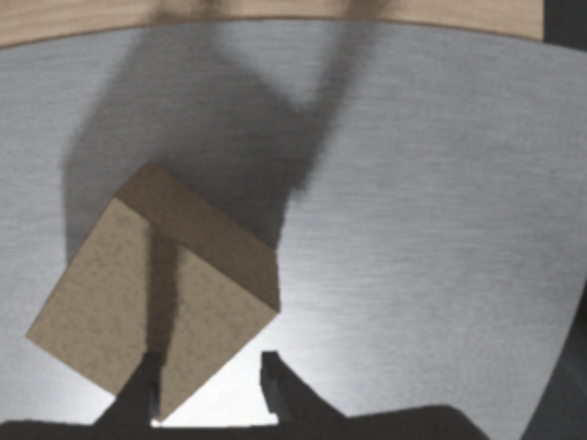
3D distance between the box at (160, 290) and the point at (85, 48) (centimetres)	9.6
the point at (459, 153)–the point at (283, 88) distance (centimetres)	7.5
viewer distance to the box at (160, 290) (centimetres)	13.1
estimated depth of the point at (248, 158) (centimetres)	16.4
